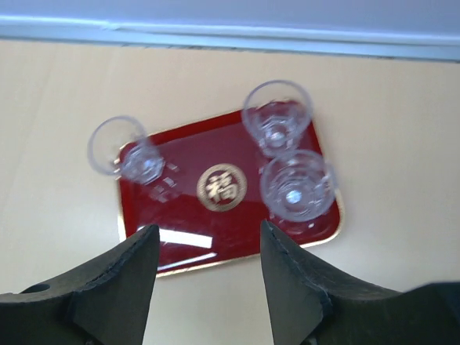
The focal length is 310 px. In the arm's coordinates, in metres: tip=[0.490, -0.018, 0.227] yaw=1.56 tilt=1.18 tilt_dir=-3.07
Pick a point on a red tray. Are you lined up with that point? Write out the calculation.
Red tray: pixel (205, 233)
Spot straight below the gripper: (251, 260)
Error right in the image ≈ -0.049 m
Error up in the image ≈ 0.030 m
Image right, in the arm's axes = (cos(yaw), sin(yaw)) = (cos(1.56), sin(1.56)) = (0.011, 1.000)
Image up, in the arm's axes = (-sin(yaw), cos(yaw)) = (-1.000, 0.011)
Move = error right × image right + error up × image up = -0.049 × (0.011, 1.000) + 0.030 × (-1.000, 0.011) = (-0.031, -0.049) m
Goal = tip + move = (0.490, -0.018) + (-0.031, -0.049) = (0.459, -0.067) m
Distance to move = √((-0.031)² + (-0.049)²) = 0.058 m
Lined up (within 0.02 m)? 0.058 ≥ 0.02, so no
